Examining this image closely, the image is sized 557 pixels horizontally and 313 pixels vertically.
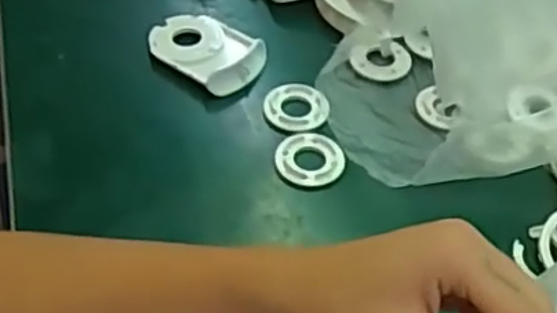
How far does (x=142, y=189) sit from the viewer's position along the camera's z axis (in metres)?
0.520

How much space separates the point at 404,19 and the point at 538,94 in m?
0.109

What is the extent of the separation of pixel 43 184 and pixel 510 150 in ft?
0.979

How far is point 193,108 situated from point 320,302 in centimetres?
24.1

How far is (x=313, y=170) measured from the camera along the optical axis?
1.728 feet

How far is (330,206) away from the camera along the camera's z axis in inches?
20.28

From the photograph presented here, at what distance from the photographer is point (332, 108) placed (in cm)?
56.7

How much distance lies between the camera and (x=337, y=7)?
628 millimetres

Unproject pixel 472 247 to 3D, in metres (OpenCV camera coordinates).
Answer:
(0.083, 0.039, 0.349)

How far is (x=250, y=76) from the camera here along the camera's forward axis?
1.906 feet

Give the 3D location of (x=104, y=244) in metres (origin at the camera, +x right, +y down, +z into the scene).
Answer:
(-0.087, 0.044, 0.412)

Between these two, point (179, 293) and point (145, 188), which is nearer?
point (179, 293)

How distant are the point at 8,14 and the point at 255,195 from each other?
0.243 meters

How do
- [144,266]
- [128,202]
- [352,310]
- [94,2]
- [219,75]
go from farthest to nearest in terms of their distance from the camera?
1. [94,2]
2. [219,75]
3. [128,202]
4. [144,266]
5. [352,310]

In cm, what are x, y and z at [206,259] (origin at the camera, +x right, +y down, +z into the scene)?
(-3.4, 4.9, 39.0)

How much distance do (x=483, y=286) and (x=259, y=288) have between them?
3.96 inches

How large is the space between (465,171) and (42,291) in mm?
273

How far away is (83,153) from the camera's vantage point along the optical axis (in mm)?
537

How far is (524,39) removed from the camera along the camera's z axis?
0.582 m

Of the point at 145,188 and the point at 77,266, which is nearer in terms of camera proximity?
the point at 77,266

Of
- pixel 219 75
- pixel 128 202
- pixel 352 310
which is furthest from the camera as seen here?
pixel 219 75

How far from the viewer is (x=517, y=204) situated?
0.523m

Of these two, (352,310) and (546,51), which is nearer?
(352,310)
